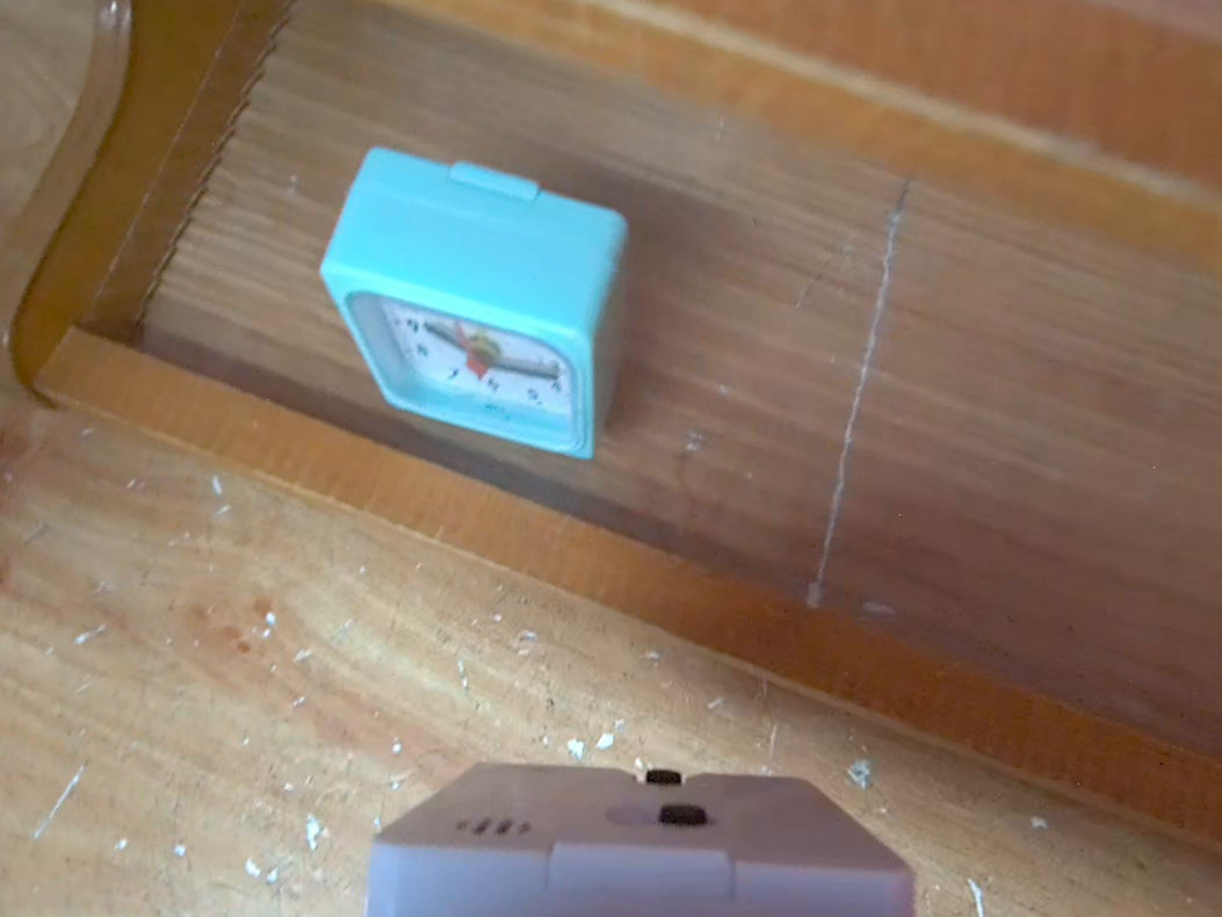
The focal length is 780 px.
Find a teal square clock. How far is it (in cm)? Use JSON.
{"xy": [469, 272], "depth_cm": 16.1}
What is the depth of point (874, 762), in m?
0.222
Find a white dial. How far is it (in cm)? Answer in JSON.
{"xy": [485, 363], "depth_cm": 17.8}
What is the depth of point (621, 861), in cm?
8.2
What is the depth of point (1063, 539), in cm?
23.3
